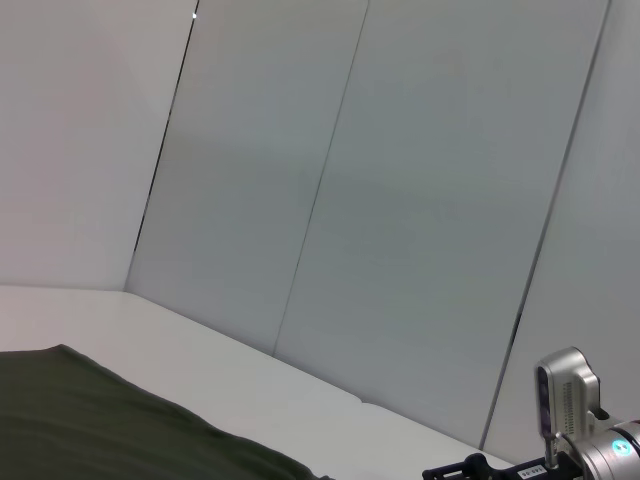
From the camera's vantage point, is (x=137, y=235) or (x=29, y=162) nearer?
(x=29, y=162)

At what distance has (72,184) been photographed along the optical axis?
3.501ft

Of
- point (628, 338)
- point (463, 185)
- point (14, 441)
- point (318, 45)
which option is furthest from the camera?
point (318, 45)

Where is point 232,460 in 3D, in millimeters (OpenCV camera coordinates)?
(-79, 211, 598)

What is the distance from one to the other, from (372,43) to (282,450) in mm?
663

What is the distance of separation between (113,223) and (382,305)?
545 mm

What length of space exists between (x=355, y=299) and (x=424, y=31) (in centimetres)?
43.7

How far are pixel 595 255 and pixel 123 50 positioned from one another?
835mm

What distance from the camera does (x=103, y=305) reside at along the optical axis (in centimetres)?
107.5

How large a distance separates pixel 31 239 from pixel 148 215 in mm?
236

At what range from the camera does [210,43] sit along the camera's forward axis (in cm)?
116.8

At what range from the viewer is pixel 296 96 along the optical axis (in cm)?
107.0

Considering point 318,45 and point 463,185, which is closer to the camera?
point 463,185

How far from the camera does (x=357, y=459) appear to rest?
69.8 cm

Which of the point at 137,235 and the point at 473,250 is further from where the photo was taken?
the point at 137,235

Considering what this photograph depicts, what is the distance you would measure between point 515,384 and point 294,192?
472 millimetres

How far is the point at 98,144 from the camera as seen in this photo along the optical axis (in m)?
1.089

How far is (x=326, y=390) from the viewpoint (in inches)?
37.05

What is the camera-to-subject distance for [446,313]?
905 mm

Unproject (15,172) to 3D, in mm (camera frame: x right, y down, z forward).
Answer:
(-474, -114, 979)

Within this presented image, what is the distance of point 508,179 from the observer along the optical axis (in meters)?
0.876

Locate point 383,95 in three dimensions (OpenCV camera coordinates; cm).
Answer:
(11.4, -24.1, 98.8)

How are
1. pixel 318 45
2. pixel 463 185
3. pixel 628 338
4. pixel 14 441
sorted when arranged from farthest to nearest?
pixel 318 45, pixel 463 185, pixel 628 338, pixel 14 441
